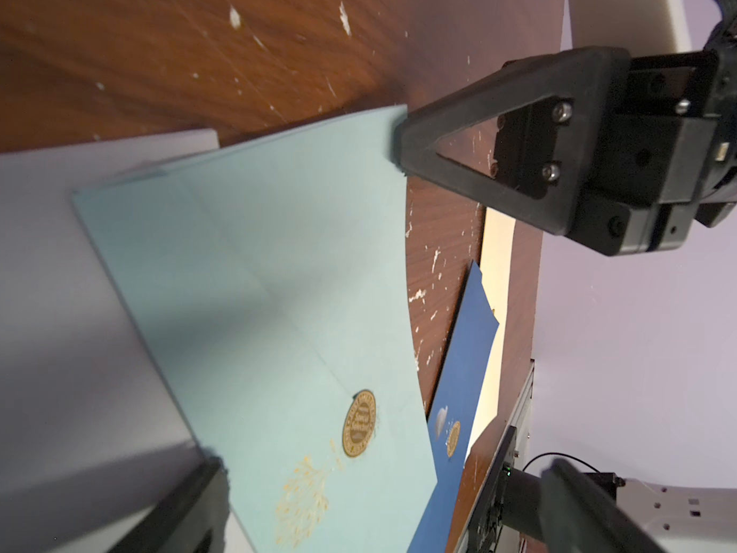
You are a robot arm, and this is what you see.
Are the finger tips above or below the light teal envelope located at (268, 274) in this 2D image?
Below
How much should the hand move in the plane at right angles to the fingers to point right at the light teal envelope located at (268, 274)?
0.033 m to the left; 0.037 m up
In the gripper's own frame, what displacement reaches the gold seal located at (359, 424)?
0.009 m to the left; 0.042 m down; 0.048 m forward
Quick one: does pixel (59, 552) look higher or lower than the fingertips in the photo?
Lower
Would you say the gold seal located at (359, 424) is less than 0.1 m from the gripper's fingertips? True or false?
True
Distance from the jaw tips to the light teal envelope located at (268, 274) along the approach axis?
~0.030 m
